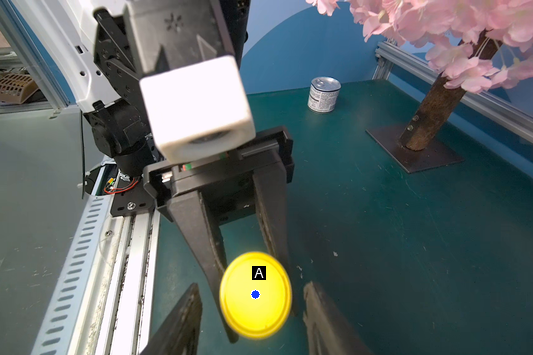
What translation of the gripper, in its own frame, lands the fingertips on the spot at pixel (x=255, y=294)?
Right 0.1 inches; up 0.1 inches; forward 0.0 inches

